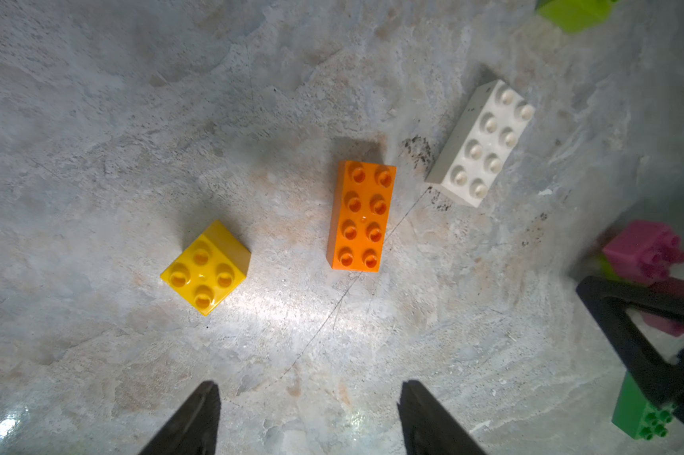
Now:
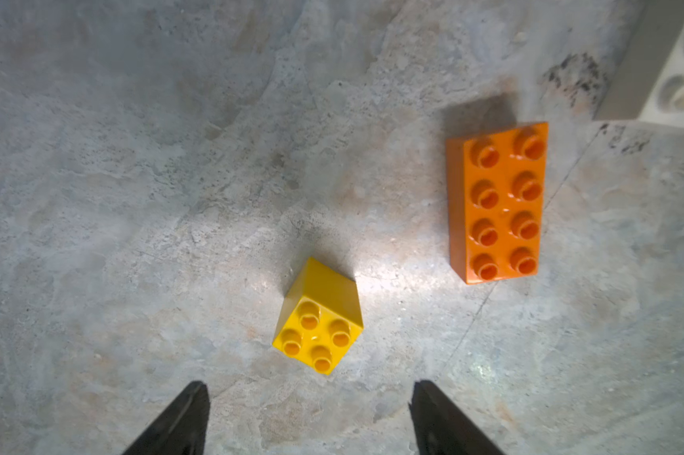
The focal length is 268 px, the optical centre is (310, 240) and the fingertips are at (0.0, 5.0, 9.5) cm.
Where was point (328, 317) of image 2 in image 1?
[218, 259]
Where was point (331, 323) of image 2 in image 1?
[219, 265]
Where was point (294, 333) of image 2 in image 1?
[184, 267]
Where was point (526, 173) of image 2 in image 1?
[379, 195]
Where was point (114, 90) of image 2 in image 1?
[68, 3]
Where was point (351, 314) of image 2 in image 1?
[238, 264]
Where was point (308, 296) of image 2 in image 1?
[204, 237]
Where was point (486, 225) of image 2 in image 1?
[351, 224]
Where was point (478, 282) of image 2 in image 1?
[340, 270]
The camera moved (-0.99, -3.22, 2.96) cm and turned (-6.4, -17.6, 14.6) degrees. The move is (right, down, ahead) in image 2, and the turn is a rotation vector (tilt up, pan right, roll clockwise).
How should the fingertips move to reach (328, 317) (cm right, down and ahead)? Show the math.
Match in image 1: (218, 259)
Lens distortion: small
With the camera's turn undone = (218, 259) rotated by (6.4, 17.6, -14.6) degrees = (307, 240)
Disparity in y = 240 - 317 = -77 px
Pixels from centre = 240 - 240 = 0 px
Depth = (focal length * move down - pixels from centre * move ahead) / disparity = (268 * (-3.22) - 0 * 2.96) / (-77) = (-862.96 - 0) / (-77) = -862.96 / (-77) = 11.2 cm
Right of the camera ≈ 0.8 cm
Down from the camera ≈ 3.0 cm
Offset = (right, down, depth) - fingertips = (0.8, 3.0, 11.2) - (0.0, 5.0, 9.5) = (0.8, -2.0, 1.7) cm
Between the fingers? no
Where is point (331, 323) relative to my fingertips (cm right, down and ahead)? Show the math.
Match in image 1: (219, 265)
Lens distortion: small
With the camera's turn undone = (219, 265) rotated by (6.4, 17.6, -14.6) degrees = (309, 245)
Disparity in y = 245 - 323 = -78 px
Pixels from centre = 245 - 240 = 5 px
Depth = (focal length * move down - pixels from centre * move ahead) / disparity = (268 * (-3.22) - 5 * 2.96) / (-78) = (-862.96 - 14.8) / (-78) = -877.76 / (-78) = 11.3 cm
Right of the camera ≈ 0.9 cm
Down from the camera ≈ 3.3 cm
Offset = (right, down, depth) - fingertips = (0.9, 3.3, 11.3) - (0.0, 5.0, 9.5) = (0.9, -1.7, 1.8) cm
Between the fingers? no
